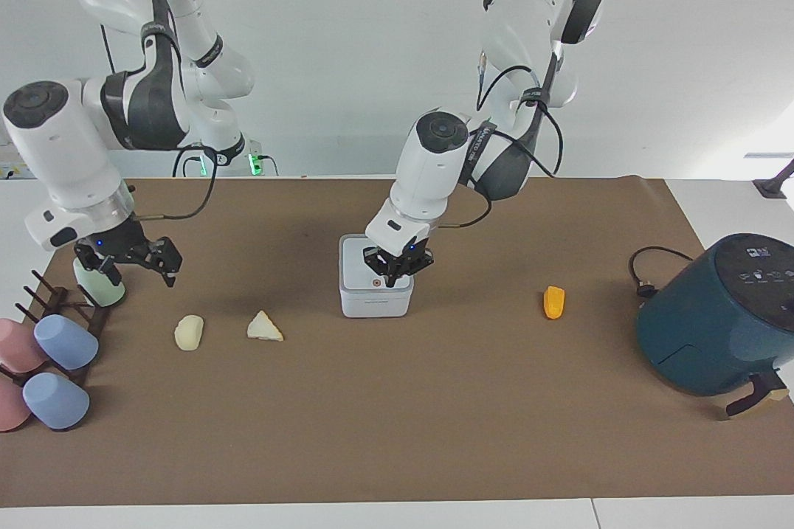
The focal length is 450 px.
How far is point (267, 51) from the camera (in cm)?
159.7
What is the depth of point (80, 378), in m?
0.89
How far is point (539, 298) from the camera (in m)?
1.02
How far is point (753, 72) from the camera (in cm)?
175.3
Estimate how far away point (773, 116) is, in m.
1.91
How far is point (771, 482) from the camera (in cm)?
81.8
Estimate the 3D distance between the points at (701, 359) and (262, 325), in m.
0.84
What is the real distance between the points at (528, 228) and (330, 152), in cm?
109.5
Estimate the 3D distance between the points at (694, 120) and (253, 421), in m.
2.12
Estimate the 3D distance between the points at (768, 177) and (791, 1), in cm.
76.4
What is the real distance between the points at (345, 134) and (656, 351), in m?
1.41
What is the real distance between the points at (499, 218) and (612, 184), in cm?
35.9
